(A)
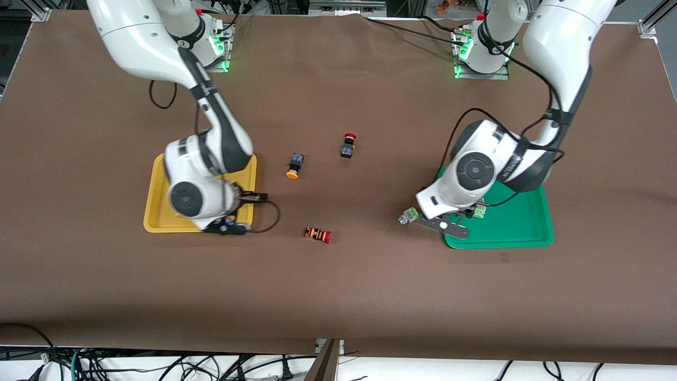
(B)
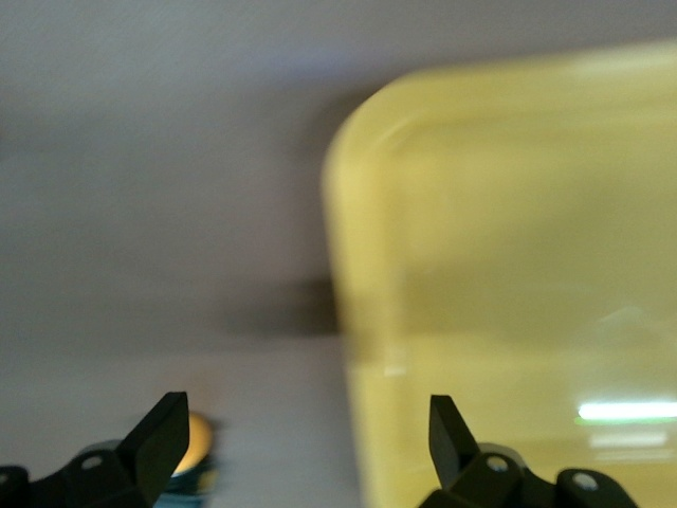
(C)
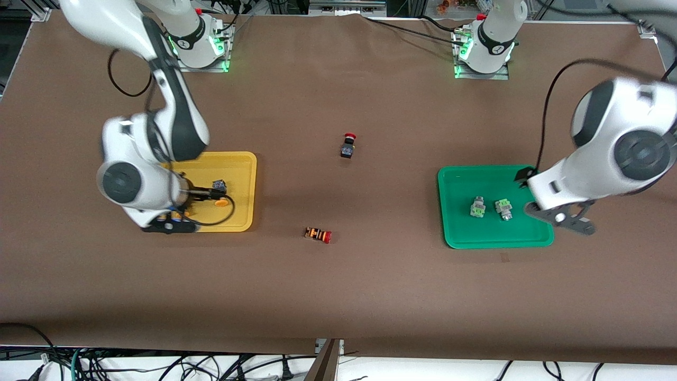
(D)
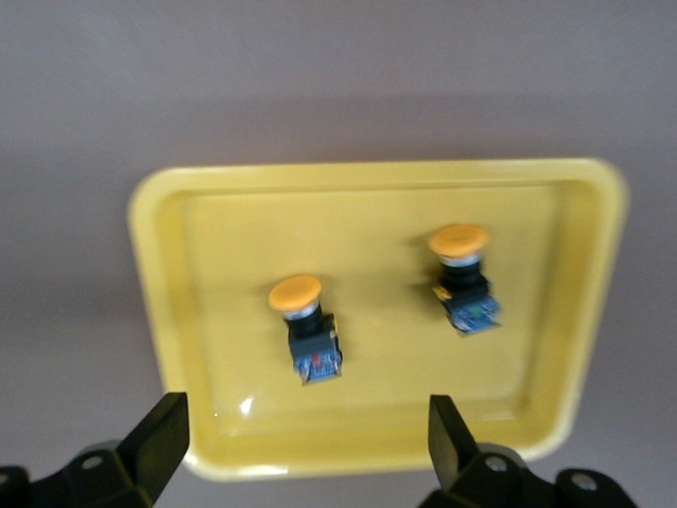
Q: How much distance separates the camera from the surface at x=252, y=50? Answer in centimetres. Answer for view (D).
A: ~26.7 centimeters
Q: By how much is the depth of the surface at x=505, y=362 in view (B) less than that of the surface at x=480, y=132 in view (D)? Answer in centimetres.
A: 7.2 centimeters
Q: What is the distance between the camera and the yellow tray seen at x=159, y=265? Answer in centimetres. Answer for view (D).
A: ~28.6 centimeters
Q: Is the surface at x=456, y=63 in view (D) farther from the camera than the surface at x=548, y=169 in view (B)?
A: Yes
